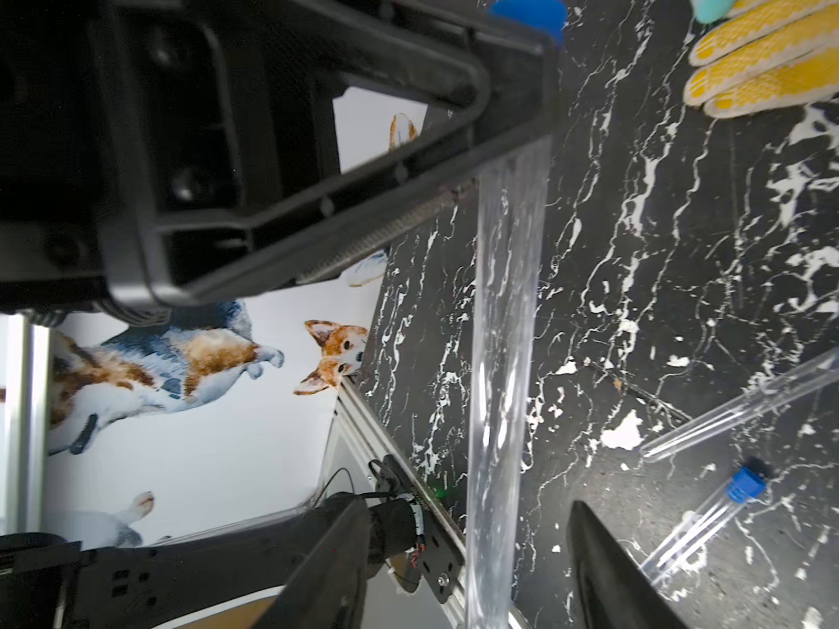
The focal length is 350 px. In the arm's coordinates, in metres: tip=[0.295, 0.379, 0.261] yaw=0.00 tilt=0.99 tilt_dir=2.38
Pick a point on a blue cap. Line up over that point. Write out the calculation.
Blue cap: pixel (748, 483)
Going straight down, the gripper lands at: (718, 432)
Error right in the image ≈ 0.017 m
Error up in the image ≈ -0.028 m
Image right, in the arm's axes = (cos(yaw), sin(yaw)) = (cos(0.00), sin(0.00)) = (1.000, 0.000)
Image up, in the arm's axes = (-sin(yaw), cos(yaw)) = (0.000, 1.000)
Move = error right · image right + error up · image up = 0.017 · (1.000, 0.000) + (-0.028) · (0.000, 1.000) = (0.017, -0.028) m
Goal = tip + move = (0.295, 0.379) + (0.017, -0.028) = (0.312, 0.351) m
Distance to move = √(0.017² + (-0.028)²) = 0.033 m
Lined up to begin with (within 0.02 m)? 0.033 ≥ 0.02, so no
